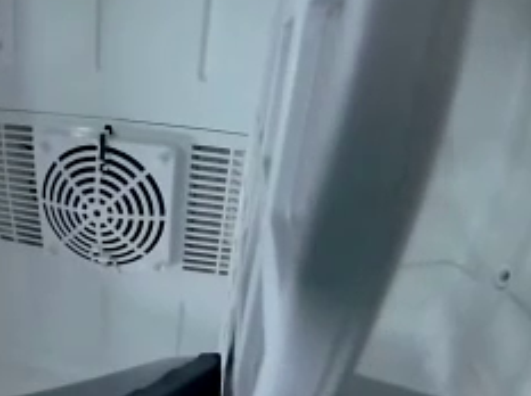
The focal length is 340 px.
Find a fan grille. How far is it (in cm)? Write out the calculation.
Pixel: (103, 203)
Opposite edges: (50, 169), (158, 241)
Apparent size = √((158 - 50)² + (241 - 169)²) = 130 px
True size ≈ 8.2 cm
Distance = focal length × true size / apparent size = 340 × 8.2 / 130 = 21.4 cm
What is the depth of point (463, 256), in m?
0.210
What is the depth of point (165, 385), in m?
0.083
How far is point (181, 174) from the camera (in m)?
0.195
